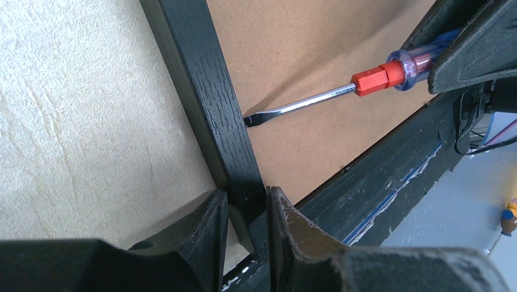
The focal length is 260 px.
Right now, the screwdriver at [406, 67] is 103 mm from the gripper tips.
